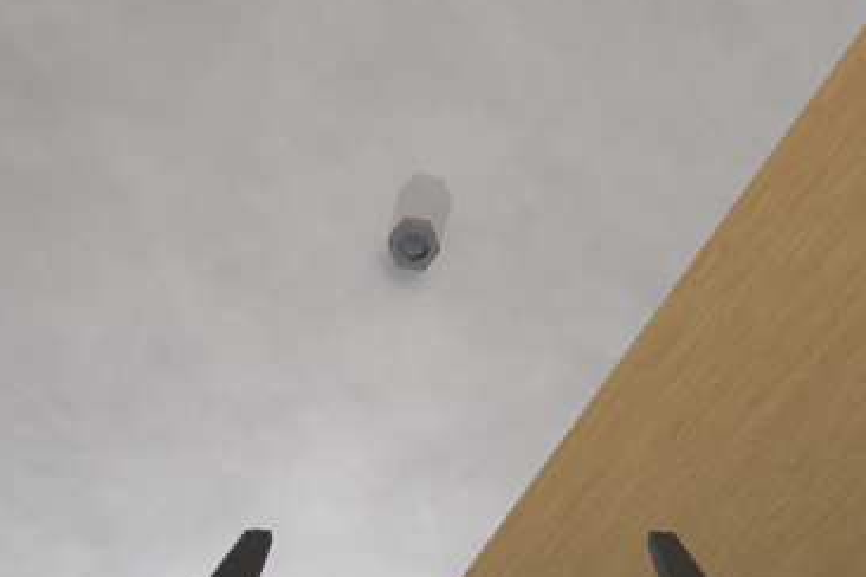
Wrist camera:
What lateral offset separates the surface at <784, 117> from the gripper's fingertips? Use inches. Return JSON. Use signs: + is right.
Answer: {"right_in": 7}
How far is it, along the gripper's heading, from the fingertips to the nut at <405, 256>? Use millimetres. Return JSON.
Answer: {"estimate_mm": 215}
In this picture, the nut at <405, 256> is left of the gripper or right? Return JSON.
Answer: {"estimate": "left"}
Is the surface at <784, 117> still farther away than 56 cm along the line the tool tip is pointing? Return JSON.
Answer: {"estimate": false}
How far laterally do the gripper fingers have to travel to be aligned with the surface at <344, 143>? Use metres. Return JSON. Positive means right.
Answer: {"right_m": -0.06}
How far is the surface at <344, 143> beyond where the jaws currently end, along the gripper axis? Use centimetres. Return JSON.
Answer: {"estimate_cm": 22}
